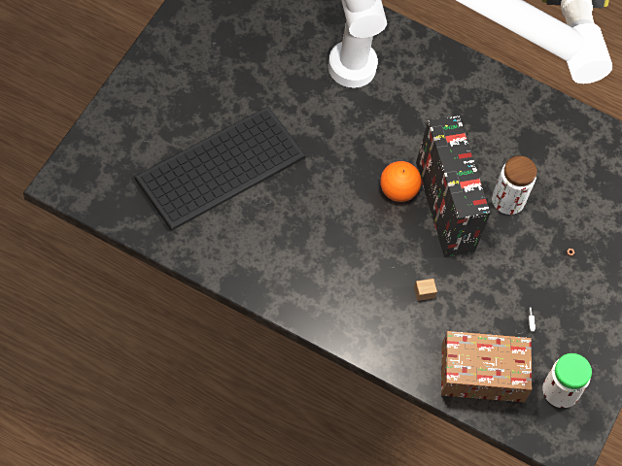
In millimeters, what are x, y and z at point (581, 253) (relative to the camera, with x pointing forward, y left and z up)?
(2912, -510, -39)

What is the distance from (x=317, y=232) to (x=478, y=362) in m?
0.40

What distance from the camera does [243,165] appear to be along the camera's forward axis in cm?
291.8

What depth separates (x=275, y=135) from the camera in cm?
295.8

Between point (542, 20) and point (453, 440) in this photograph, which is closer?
point (542, 20)

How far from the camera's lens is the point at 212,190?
9.482 ft

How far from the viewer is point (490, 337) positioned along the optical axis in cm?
274.8

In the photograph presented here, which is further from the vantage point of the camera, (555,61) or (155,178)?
(555,61)

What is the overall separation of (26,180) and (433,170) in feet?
3.78

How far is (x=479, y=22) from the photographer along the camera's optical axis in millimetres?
3910

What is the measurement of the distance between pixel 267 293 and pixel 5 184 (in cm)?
101.1

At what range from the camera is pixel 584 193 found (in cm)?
297.4

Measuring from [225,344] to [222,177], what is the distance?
64.3 cm

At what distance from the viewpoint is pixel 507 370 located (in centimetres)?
272.1

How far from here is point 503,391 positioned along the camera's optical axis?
2722mm

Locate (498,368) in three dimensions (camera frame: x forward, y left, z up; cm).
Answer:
(272.1, -33.0, -23.9)

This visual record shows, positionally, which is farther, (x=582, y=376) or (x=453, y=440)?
(x=453, y=440)

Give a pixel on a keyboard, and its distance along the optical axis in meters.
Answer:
(220, 168), 2.910 meters
